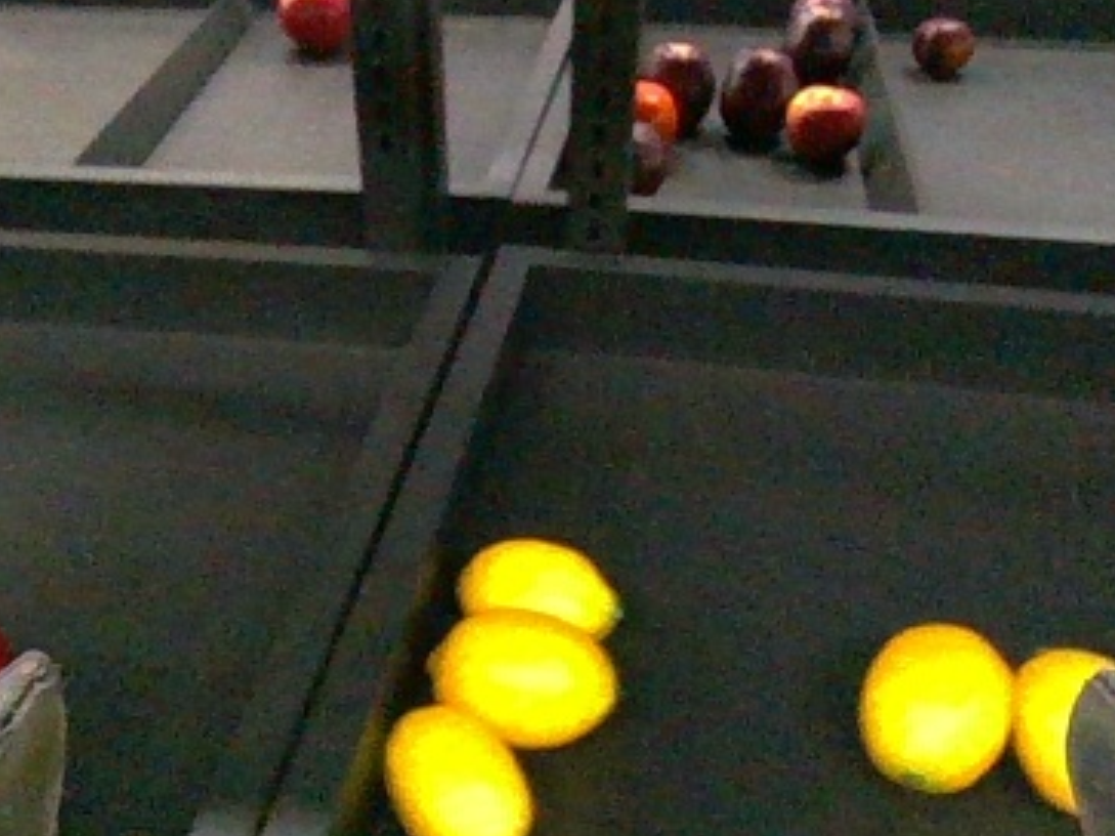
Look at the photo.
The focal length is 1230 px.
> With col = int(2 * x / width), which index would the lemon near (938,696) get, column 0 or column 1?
Column 1.
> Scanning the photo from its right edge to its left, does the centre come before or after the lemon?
After.
